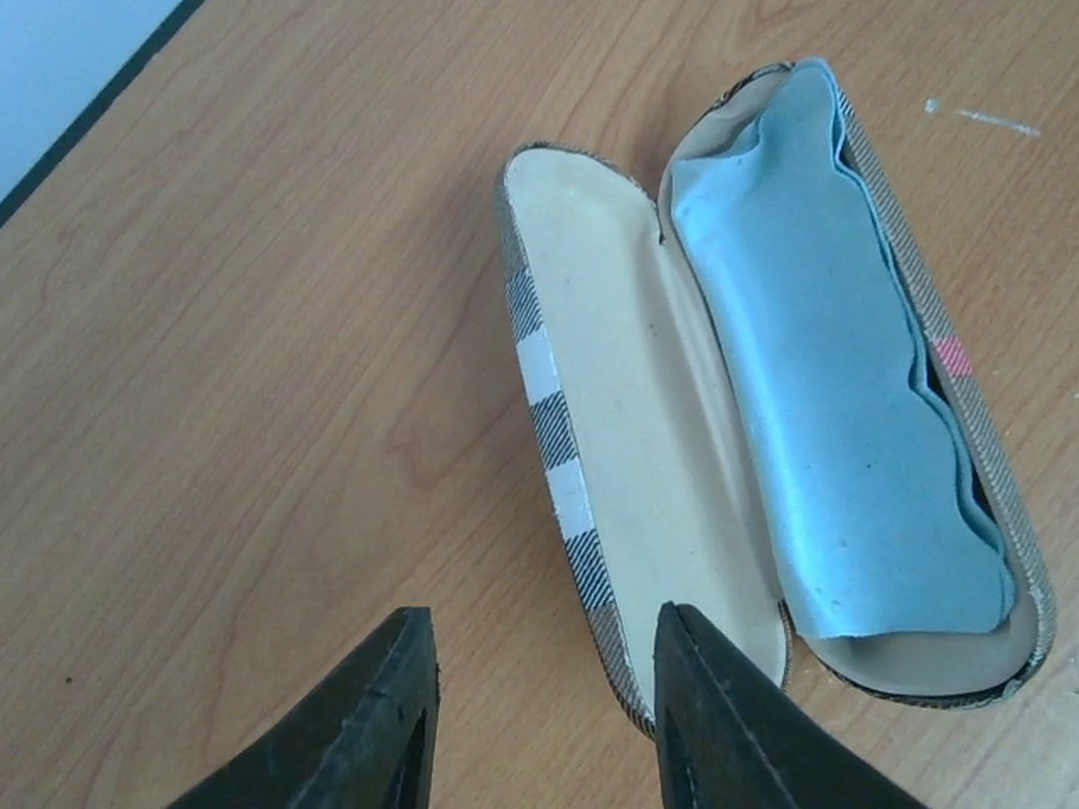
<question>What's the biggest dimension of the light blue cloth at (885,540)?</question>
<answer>approx. 134 mm</answer>
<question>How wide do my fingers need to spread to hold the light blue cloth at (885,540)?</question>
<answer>approx. 48 mm</answer>
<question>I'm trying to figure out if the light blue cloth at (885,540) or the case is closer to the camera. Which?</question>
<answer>the light blue cloth</answer>
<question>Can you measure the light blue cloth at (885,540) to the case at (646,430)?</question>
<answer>approx. 66 mm</answer>
